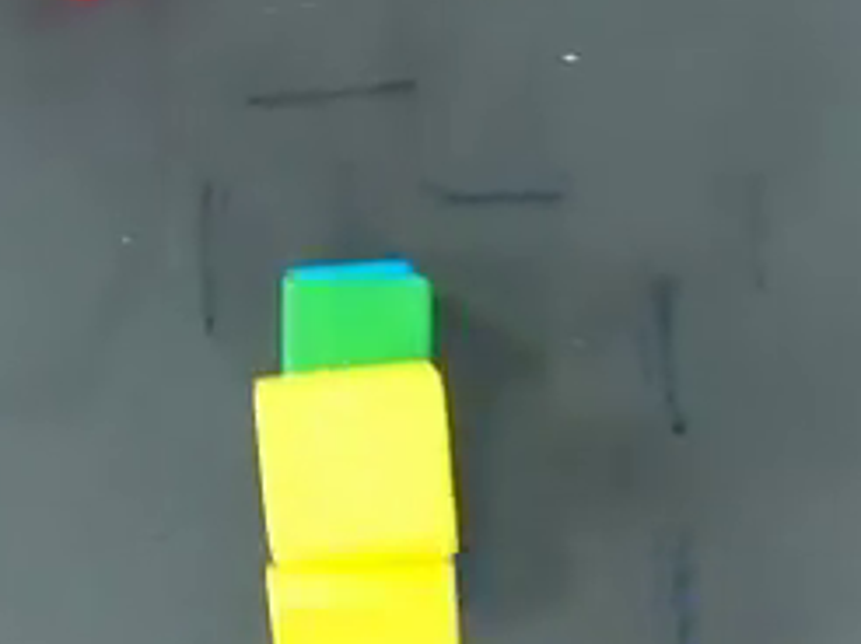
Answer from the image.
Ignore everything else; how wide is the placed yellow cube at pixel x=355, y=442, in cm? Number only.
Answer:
2.9
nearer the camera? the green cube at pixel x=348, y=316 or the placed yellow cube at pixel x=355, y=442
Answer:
placed yellow cube
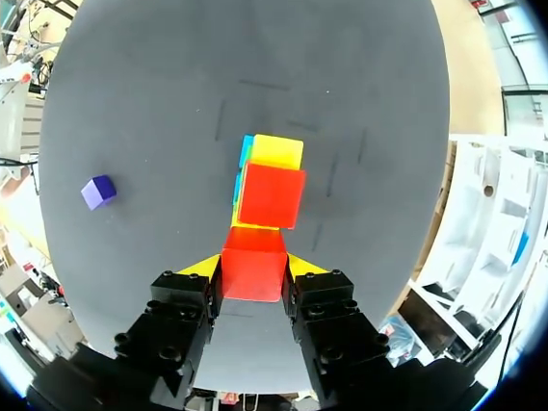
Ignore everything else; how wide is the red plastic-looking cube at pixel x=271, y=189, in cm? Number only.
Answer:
2.9
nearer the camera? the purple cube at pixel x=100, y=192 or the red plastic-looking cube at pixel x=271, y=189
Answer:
red plastic-looking cube
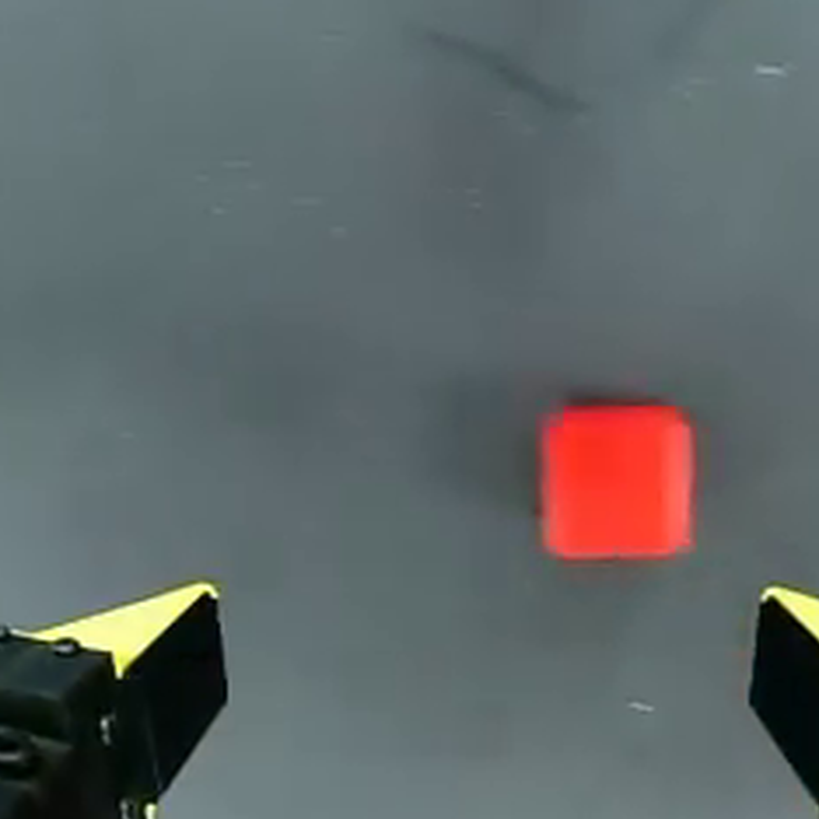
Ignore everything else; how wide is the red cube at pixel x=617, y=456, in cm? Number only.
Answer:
3.3
